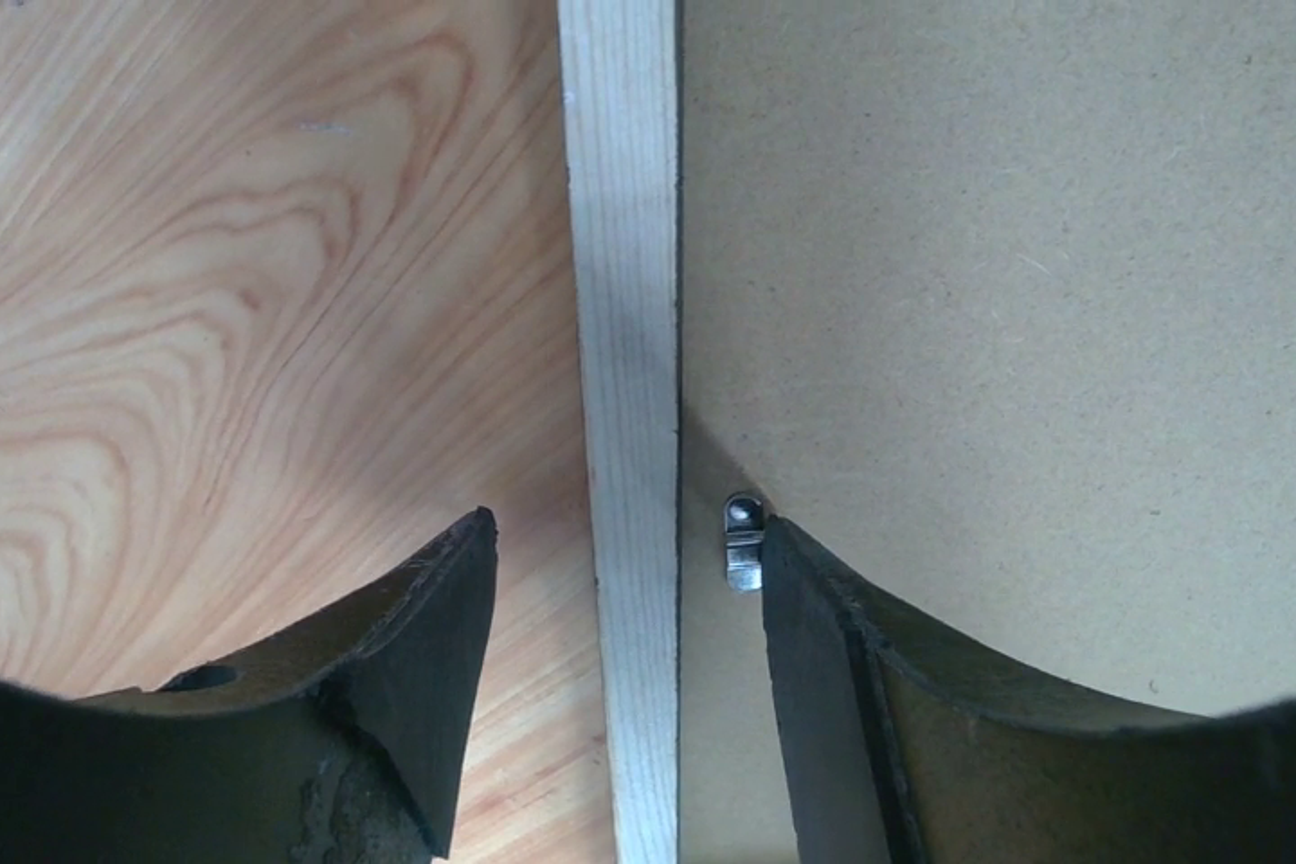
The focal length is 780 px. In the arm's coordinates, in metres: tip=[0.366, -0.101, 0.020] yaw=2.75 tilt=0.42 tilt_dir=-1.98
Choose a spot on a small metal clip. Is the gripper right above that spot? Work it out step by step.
Small metal clip: pixel (744, 504)
Spot straight below the gripper: (626, 530)
Offset right in the picture: about 0.023 m
Offset up in the picture: about 0.004 m
Picture right, in the arm's axes = (cos(yaw), sin(yaw)) = (cos(2.75), sin(2.75)) = (-0.924, 0.382)
Picture up, in the arm's axes = (-sin(yaw), cos(yaw)) = (-0.382, -0.924)
Move = offset right * picture right + offset up * picture up = 0.023 * (-0.924, 0.382) + 0.004 * (-0.382, -0.924) = (-0.023, 0.005) m
New position = tip + move = (0.366, -0.101) + (-0.023, 0.005) = (0.343, -0.096) m
Length of the move = sqrt((-0.023)^2 + 0.005^2) = 0.024 m
Lined up (within 0.02 m)? 0.024 >= 0.02, so no
